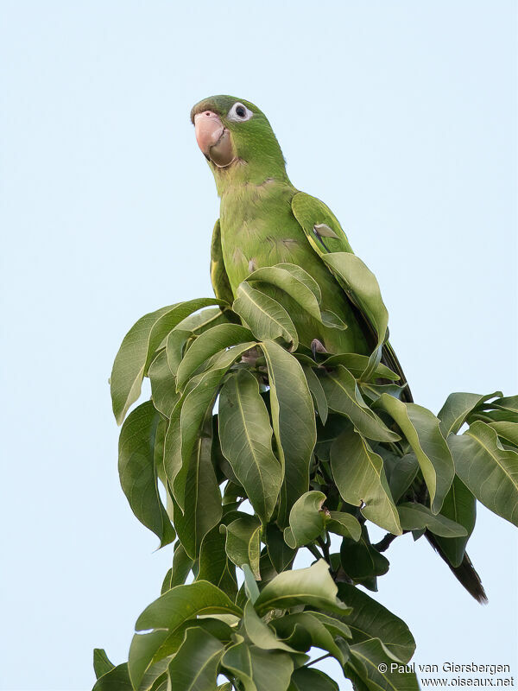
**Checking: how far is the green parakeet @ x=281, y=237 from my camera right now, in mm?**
630 millimetres

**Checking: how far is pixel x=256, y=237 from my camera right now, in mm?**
633 millimetres

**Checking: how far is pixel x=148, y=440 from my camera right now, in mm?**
528 millimetres

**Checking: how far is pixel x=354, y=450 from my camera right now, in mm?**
498 millimetres

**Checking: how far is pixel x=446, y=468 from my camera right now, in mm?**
487 millimetres

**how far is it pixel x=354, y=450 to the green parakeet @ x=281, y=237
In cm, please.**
17.4 centimetres

